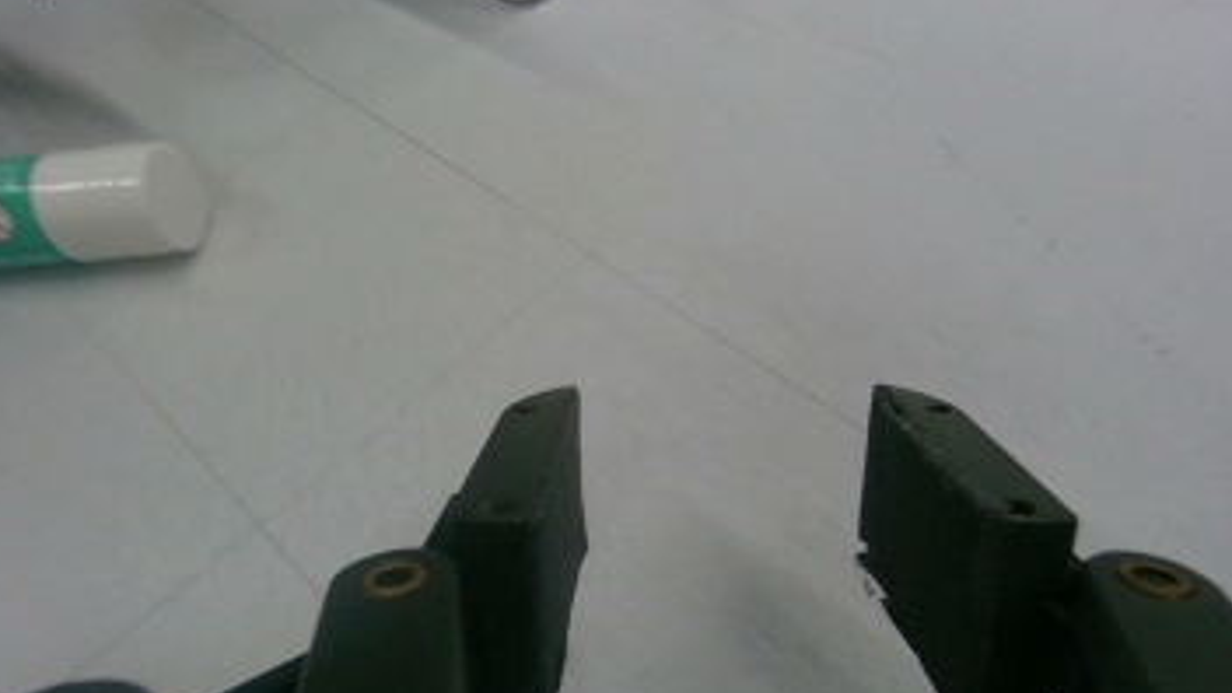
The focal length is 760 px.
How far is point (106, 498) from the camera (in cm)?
15.3
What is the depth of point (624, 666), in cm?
13.1
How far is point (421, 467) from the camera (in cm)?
15.4
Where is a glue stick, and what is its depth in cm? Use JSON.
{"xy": [57, 204], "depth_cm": 16.9}
